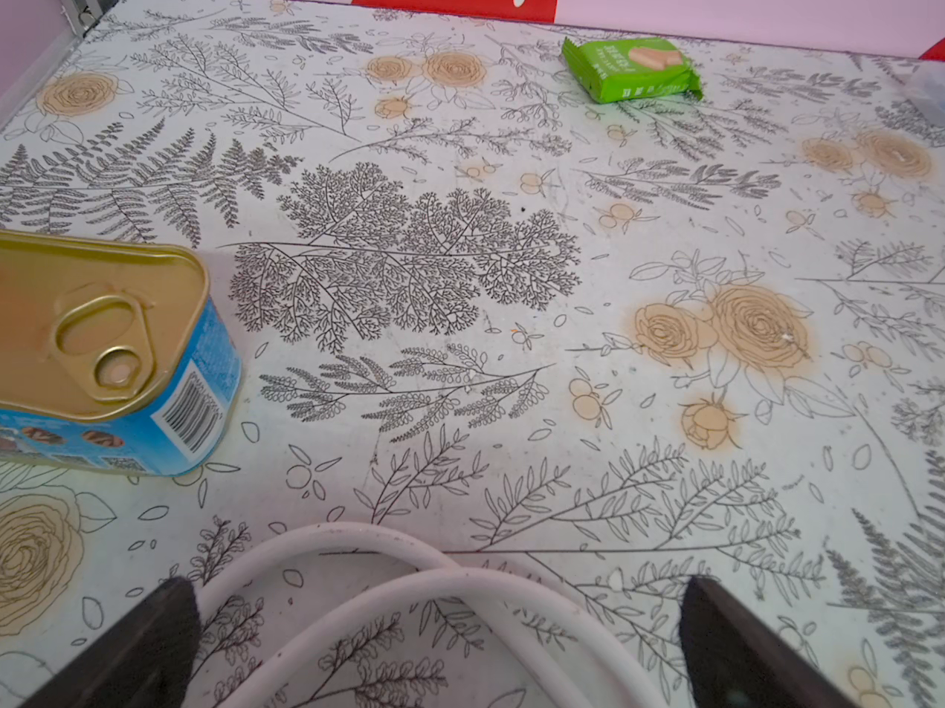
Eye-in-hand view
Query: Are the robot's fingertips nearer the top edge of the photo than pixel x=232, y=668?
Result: Yes.
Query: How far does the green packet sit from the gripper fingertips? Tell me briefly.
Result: Around 29.3 centimeters, I'd say.
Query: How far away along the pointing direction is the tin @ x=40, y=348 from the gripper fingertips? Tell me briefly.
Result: Still 5.7 centimeters.
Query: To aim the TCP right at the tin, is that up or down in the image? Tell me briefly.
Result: Up, toward the tin.
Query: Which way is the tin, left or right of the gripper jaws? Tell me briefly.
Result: From what I can see, left.
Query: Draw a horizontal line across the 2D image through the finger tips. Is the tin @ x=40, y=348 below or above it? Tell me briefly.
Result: In the 2D image, the tin @ x=40, y=348 is above the finger tips.
